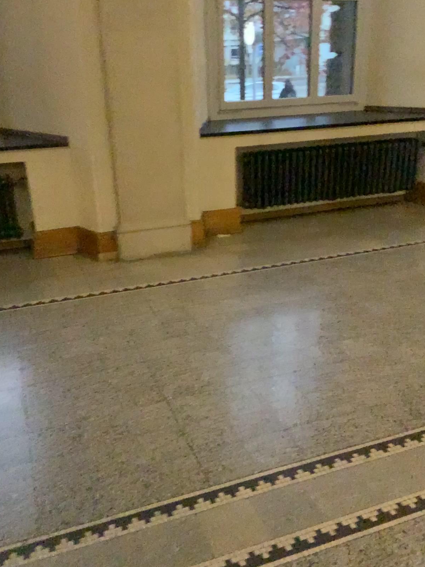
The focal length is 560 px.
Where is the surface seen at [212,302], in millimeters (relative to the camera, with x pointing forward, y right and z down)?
(3624, 2, 120)

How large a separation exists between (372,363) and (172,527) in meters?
1.41

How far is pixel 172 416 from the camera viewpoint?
2468 millimetres

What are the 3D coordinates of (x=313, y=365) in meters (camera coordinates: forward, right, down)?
(2.83, 0.51, 0.42)

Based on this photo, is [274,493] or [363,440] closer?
[274,493]

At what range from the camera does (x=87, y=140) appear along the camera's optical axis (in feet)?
13.9

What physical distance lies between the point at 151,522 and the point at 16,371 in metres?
1.30

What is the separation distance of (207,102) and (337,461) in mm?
3499

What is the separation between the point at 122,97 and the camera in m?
4.09

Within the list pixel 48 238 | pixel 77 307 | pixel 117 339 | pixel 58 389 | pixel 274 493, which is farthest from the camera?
pixel 48 238

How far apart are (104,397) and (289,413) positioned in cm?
86

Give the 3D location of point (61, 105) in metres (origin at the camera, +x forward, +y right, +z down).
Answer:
(4.30, -1.16, -1.36)

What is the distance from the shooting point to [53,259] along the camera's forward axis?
4.54m

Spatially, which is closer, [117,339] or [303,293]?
[117,339]

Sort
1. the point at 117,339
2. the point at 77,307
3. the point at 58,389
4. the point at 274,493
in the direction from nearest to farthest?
the point at 274,493, the point at 58,389, the point at 117,339, the point at 77,307

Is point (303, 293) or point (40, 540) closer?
point (40, 540)

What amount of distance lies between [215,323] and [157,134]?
1.72m

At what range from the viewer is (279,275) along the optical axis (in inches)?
159

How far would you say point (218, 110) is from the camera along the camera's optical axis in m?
4.94

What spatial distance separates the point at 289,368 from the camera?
2.81 meters

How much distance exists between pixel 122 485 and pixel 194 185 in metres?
3.12

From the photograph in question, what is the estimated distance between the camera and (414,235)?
4.85m

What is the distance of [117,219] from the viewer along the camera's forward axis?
4.40 meters
